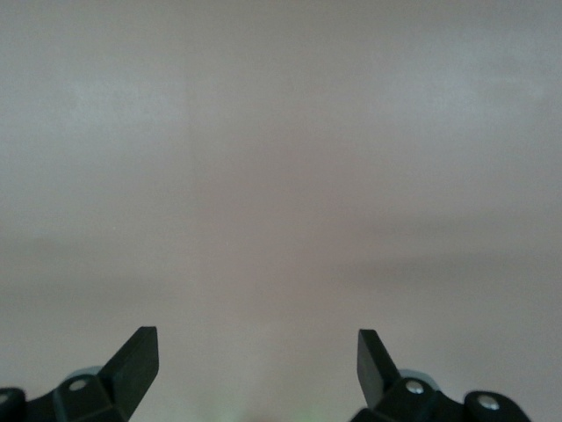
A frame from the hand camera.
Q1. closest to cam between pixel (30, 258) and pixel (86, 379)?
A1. pixel (86, 379)

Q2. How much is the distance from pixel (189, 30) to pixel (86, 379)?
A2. 52.8 cm

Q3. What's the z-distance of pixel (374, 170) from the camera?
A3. 56.4 cm

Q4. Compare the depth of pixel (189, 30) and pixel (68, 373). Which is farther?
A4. pixel (68, 373)

